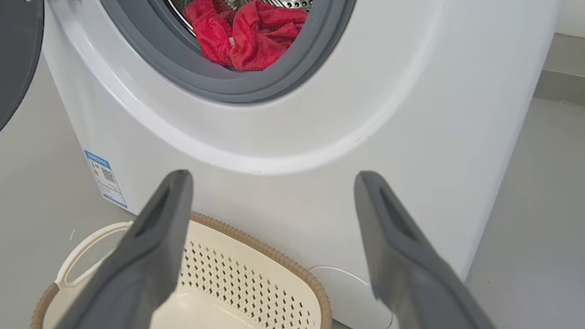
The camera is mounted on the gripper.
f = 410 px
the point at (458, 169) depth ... 0.33 m
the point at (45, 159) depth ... 0.90 m
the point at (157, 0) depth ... 0.51 m
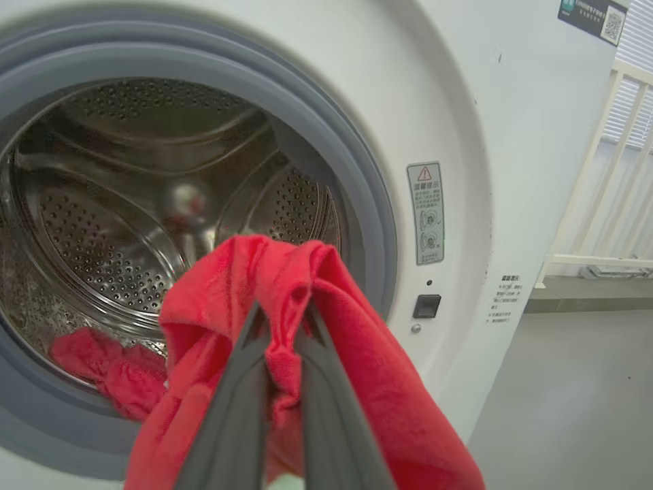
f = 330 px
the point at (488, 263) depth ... 0.27 m
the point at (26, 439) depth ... 0.22 m
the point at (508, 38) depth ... 0.21 m
